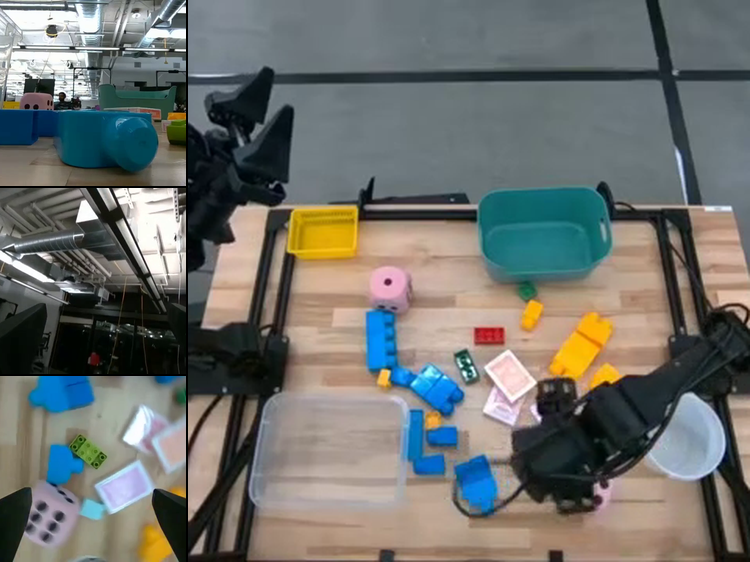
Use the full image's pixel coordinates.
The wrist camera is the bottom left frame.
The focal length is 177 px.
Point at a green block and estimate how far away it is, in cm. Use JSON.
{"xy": [87, 452], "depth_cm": 30.0}
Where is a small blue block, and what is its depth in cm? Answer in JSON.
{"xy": [63, 464], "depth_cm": 29.1}
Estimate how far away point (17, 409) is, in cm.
30.2
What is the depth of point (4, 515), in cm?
7.4
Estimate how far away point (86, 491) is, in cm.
33.0
